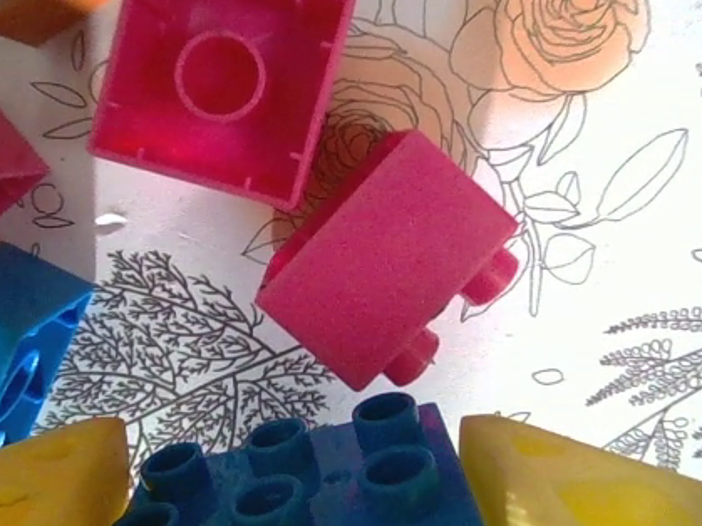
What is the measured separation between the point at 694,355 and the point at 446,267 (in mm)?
63

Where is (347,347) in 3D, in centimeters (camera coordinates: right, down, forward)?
(-0.1, 1.1, 8.9)

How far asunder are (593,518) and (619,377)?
0.177ft

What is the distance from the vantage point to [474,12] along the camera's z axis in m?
0.111

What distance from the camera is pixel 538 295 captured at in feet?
0.395

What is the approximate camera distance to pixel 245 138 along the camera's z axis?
0.312 ft

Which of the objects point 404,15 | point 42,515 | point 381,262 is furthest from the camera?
point 404,15

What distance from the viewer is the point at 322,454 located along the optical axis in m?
0.096

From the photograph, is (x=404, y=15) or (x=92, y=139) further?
(x=404, y=15)

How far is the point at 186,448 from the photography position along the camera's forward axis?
0.307 feet

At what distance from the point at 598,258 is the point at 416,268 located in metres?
0.048

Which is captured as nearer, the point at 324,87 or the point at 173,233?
the point at 324,87

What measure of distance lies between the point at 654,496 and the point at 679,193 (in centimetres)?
6.1

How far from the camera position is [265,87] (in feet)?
0.300

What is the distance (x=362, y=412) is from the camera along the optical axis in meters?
0.098

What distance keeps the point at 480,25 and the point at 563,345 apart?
0.192 feet

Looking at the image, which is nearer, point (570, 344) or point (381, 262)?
point (381, 262)

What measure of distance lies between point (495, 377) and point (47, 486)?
79mm

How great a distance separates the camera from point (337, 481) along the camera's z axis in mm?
90

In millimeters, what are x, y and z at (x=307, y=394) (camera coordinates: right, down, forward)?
(-8, 24, 122)

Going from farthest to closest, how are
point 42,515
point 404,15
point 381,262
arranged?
point 404,15, point 381,262, point 42,515

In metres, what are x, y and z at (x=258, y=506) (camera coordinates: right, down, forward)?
(-0.012, 0.030, 0.082)

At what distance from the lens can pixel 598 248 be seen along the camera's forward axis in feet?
0.392
